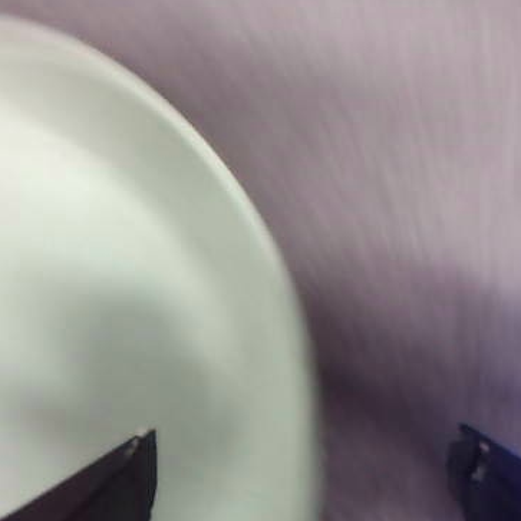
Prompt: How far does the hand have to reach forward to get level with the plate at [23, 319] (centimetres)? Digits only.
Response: 6.7

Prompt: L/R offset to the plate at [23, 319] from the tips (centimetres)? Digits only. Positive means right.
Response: -8.4

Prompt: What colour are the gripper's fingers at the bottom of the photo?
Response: The gripper's fingers are dark, close to black.

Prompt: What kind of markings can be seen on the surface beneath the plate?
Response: The surface has faint, blurry streaks running across it.

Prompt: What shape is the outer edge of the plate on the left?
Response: Curved, like part of a circle

